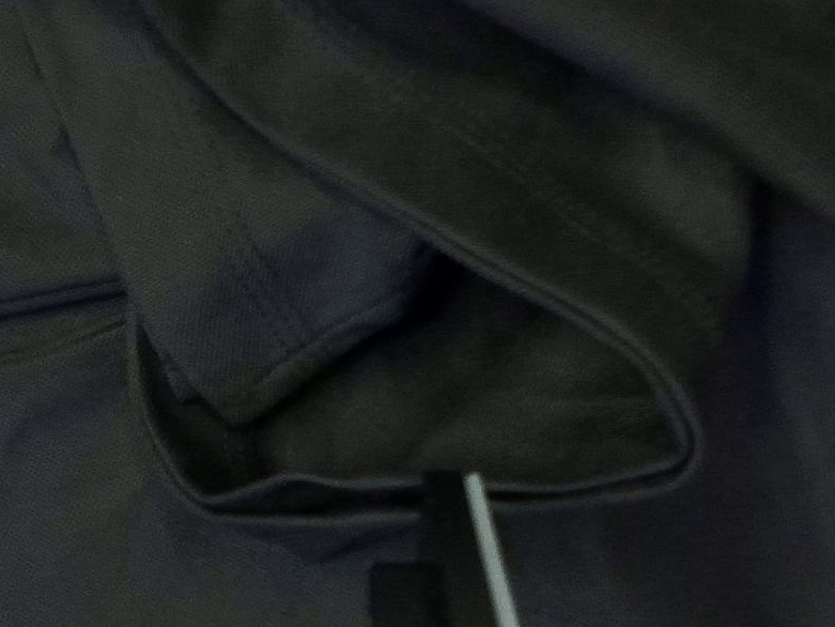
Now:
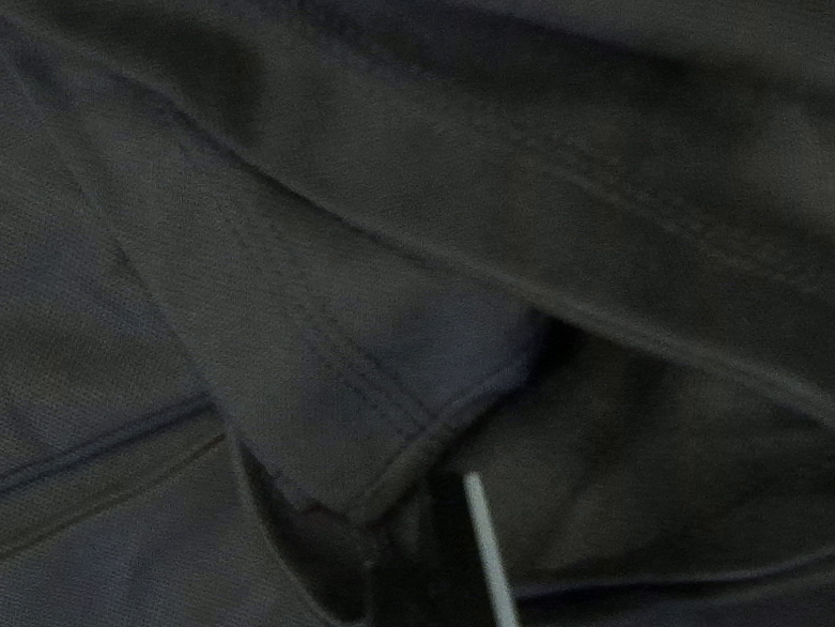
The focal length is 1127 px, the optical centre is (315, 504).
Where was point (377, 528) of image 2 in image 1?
[247, 432]
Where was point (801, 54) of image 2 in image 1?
[666, 83]
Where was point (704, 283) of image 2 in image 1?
[559, 251]
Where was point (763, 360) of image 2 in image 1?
[596, 321]
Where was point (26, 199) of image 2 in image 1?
out of view
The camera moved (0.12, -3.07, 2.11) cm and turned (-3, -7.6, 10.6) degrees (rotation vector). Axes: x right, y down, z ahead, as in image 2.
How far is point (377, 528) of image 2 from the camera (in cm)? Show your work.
Match in image 1: (247, 432)
Lens distortion: small
With the camera's turn undone = (247, 432) rotated by (3, 7.6, -10.6) degrees = (378, 373)
Shift in y = 373 − 528 = -155 px
Pixels from centre = 373 − 504 = -131 px
Depth = (focal length × move down − pixels from centre × move ahead) / shift = (1127 × (-3.07) − (-131) × 2.11) / (-155) = (-3459.89 − (-276.41)) / (-155) = -3183.48 / (-155) = 20.5 cm
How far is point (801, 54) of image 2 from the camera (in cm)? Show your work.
Match in image 1: (666, 83)
Lens distortion: small
With the camera's turn undone = (666, 83) rotated by (3, 7.6, -10.6) degrees = (750, -84)
Shift in y = -84 − 54 = -138 px
Pixels from centre = -84 − 504 = -588 px
Depth = (focal length × move down − pixels from centre × move ahead) / shift = (1127 × (-3.07) − (-588) × 2.11) / (-138) = (-3459.89 − (-1240.68)) / (-138) = -2219.21 / (-138) = 16.1 cm
